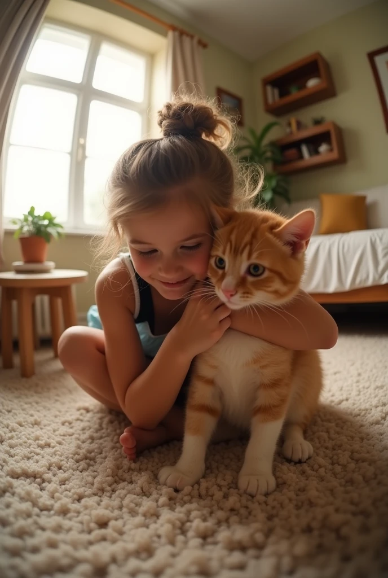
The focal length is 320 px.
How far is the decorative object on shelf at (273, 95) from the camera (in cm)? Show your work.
Edge pixels: (270, 84), (270, 104)
Real size ≈ 21.6 cm
Apparent size = 104 - 84 = 20 px
Distance from the camera = focal length · real size / apparent size = 320 · 21.6 / 20 = 345.6 cm
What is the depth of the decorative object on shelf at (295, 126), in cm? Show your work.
Edge pixels: (286, 125), (304, 125)
Real size ≈ 18.8 cm
Apparent size = 304 - 286 = 18 px
Distance from the camera = focal length · real size / apparent size = 320 · 18.8 / 18 = 334.2 cm
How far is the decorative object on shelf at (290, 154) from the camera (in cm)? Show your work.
Edge pixels: (282, 154), (301, 154)
Real size ≈ 20.6 cm
Apparent size = 301 - 282 = 19 px
Distance from the camera = focal length · real size / apparent size = 320 · 20.6 / 19 = 346.9 cm
